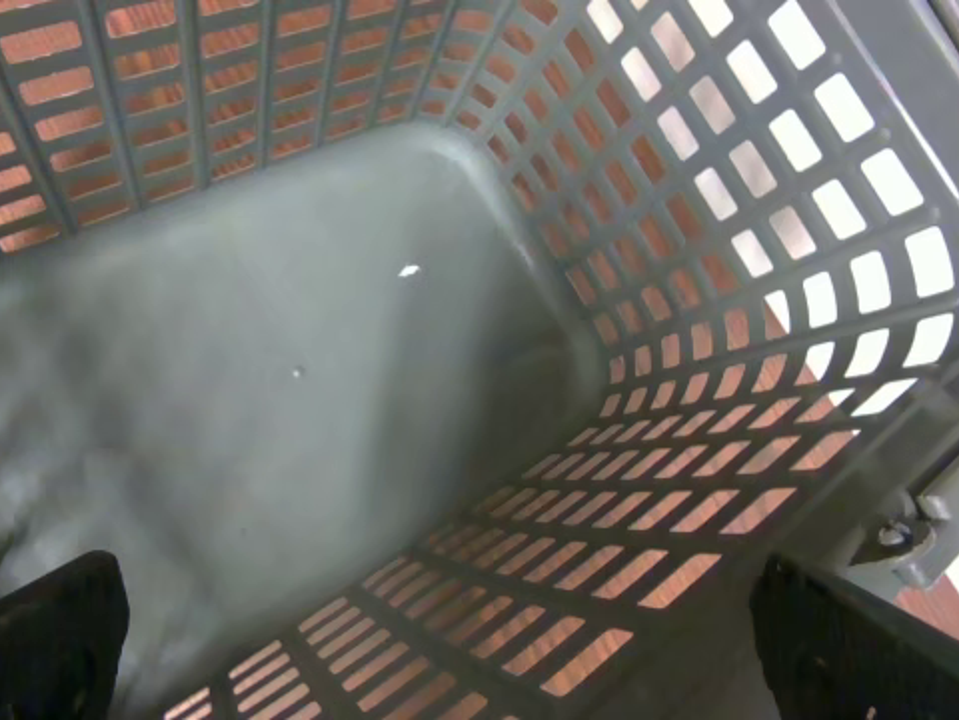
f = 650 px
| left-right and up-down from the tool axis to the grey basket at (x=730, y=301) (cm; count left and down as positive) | (-14.8, 4.3) |
